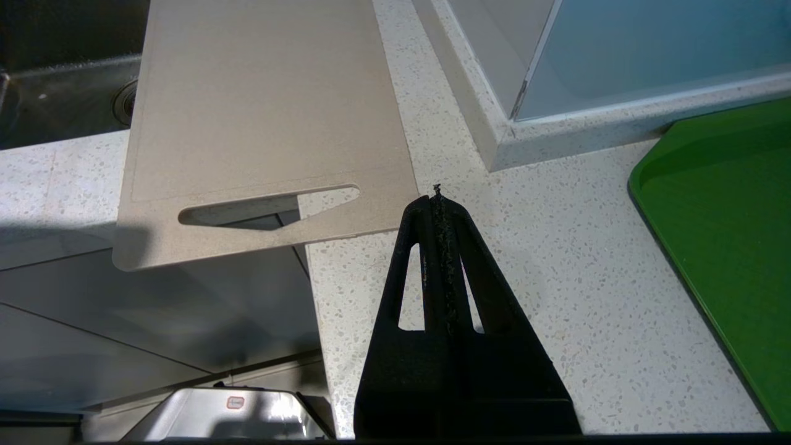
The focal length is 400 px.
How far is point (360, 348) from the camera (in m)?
0.296
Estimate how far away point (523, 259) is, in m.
0.330
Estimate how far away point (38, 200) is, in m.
0.344
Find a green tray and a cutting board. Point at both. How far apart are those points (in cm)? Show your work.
Green tray: pixel (709, 181), depth ~ 37.7 cm
Cutting board: pixel (267, 119), depth ~ 38.7 cm
Offset in the image plane ~ 42.8 cm
Depth offset = 38.7 - 37.7 = 1.0 cm
Distance = sqrt(offset in the image plane**2 + depth offset**2) = sqrt(42.8**2 + 1.0**2) = 42.8 cm
